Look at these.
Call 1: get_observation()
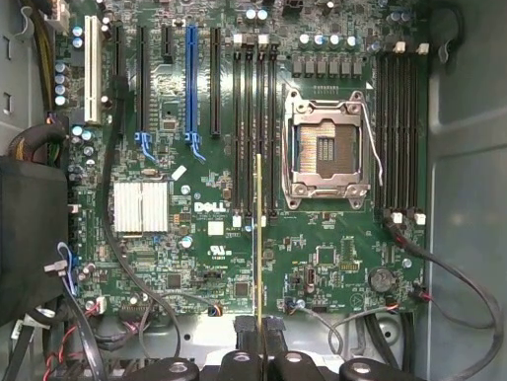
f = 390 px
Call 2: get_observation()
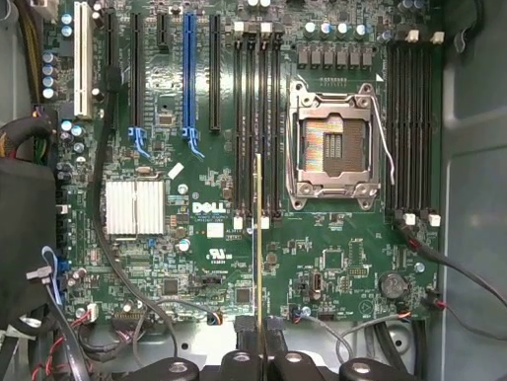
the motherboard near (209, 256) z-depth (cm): 31.1
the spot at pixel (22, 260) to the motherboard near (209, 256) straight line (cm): 13.4
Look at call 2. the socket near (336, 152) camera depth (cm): 31.9
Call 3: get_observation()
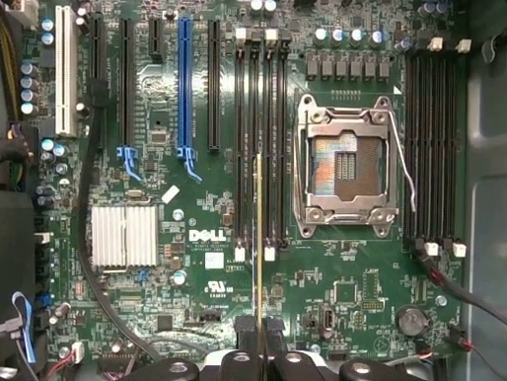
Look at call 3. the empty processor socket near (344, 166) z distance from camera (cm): 28.6
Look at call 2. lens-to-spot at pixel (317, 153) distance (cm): 31.8
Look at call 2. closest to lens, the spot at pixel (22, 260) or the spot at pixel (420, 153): spot at pixel (22, 260)
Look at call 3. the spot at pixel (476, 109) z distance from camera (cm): 29.4
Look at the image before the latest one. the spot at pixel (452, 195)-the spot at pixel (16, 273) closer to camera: spot at pixel (16, 273)
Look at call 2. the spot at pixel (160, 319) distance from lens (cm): 30.8
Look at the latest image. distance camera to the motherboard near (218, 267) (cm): 27.8
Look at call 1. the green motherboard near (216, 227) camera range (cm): 33.5
